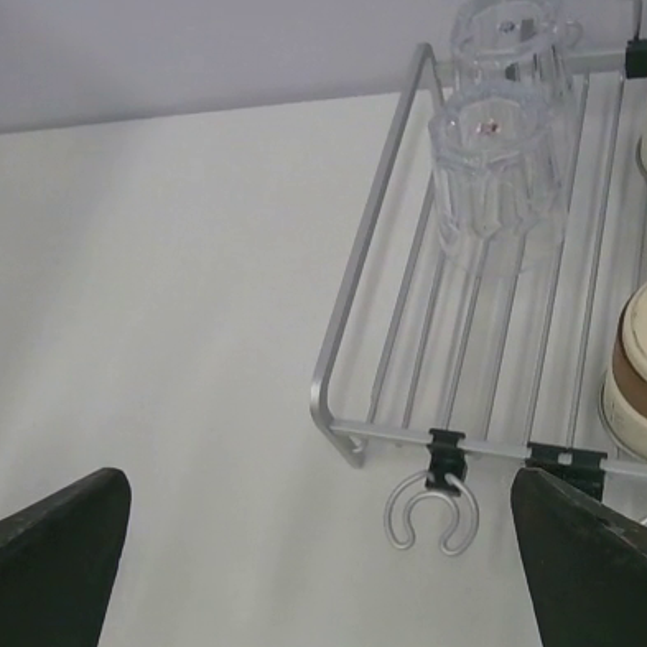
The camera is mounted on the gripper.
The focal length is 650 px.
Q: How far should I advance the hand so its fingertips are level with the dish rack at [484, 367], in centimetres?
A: 21.3 centimetres
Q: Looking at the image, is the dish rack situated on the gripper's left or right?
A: Right
